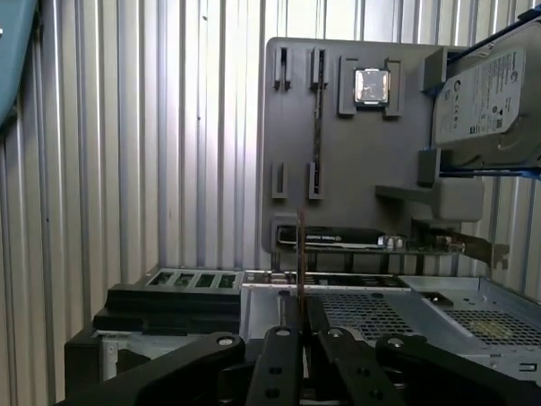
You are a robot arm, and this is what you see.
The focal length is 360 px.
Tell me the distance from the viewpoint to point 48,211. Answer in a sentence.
Point 48,211 sits 362 millimeters from the camera.
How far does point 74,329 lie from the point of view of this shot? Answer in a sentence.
The z-distance from the camera to point 74,329 is 371 millimeters.
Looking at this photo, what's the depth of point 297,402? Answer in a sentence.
From the lens, point 297,402 is about 78 millimeters away.
